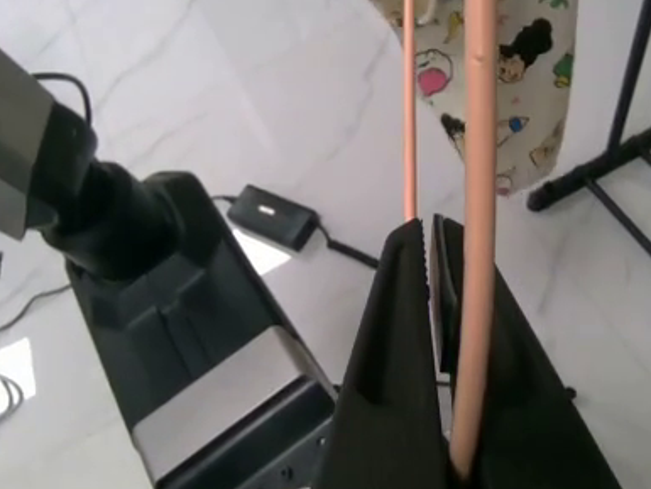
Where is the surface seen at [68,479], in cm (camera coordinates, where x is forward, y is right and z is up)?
(118.6, -53.1, -49.0)

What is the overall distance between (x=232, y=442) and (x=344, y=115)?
3.727ft

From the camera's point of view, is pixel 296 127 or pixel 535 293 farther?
pixel 296 127

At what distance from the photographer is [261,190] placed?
4.478ft

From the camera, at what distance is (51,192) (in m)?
0.403

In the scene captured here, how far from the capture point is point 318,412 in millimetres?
428

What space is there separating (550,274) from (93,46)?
1.673 meters

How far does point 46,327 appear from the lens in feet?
4.565

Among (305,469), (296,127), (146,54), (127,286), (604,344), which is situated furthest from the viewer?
(146,54)

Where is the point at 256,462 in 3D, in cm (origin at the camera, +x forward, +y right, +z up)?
(42.6, -5.2, -16.8)

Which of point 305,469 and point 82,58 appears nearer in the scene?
point 305,469

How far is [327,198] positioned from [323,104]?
0.304 meters

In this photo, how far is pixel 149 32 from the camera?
1876 mm

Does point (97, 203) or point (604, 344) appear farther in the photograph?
point (604, 344)

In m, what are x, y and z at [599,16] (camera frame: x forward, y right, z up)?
(1.370, 0.719, 0.601)

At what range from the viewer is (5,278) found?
4.966 feet

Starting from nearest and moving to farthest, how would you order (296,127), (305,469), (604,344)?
(305,469) → (604,344) → (296,127)

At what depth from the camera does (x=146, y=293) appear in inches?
19.74

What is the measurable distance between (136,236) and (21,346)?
1.103m

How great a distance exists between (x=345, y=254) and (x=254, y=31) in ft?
2.817

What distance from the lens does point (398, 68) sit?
1470 millimetres

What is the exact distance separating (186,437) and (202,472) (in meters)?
0.029

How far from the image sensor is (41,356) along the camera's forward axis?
135.6cm
